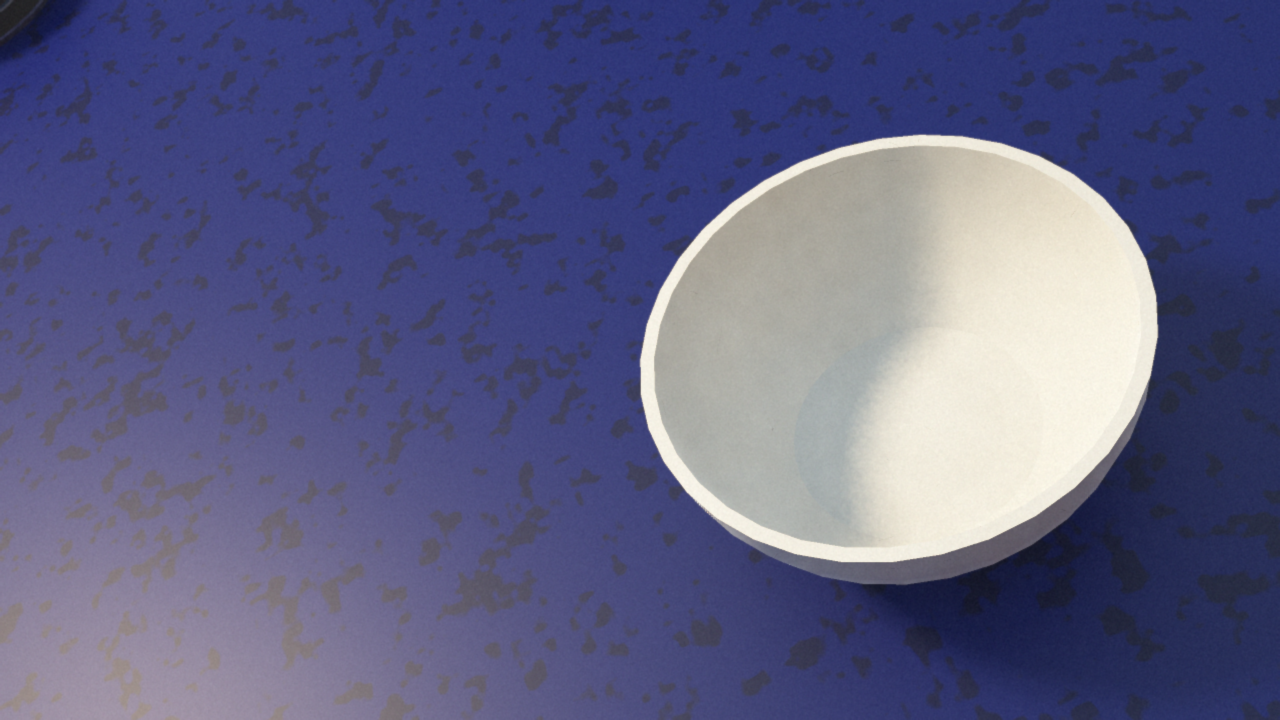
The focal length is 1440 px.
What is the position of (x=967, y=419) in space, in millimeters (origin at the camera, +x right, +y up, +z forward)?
(73, -13, 321)

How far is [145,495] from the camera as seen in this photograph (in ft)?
1.286

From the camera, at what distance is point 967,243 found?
12.92 inches

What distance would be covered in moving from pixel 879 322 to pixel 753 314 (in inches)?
1.21

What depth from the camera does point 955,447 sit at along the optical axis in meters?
0.318

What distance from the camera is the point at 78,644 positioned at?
0.370 meters

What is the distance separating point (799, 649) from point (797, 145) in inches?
5.73

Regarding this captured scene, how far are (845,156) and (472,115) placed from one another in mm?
154

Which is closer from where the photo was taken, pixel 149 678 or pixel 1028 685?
pixel 1028 685

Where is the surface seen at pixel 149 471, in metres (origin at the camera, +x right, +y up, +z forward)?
(-0.135, -0.031, 0.396)

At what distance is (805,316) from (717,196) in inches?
2.44

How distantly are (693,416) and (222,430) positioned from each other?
0.151 meters

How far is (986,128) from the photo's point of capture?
372 mm

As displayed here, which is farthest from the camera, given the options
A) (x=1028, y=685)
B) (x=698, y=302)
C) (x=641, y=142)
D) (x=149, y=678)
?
(x=641, y=142)

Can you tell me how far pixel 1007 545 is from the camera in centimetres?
26.6

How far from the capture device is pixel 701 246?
0.320 meters

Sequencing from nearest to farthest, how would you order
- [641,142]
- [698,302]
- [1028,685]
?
1. [1028,685]
2. [698,302]
3. [641,142]

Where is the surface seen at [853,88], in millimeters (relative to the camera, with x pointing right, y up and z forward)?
(59, 75, 394)

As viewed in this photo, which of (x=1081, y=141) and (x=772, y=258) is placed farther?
(x=1081, y=141)

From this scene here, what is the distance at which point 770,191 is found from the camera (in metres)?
0.324

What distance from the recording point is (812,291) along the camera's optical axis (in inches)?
13.32

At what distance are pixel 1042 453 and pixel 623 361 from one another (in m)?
0.109
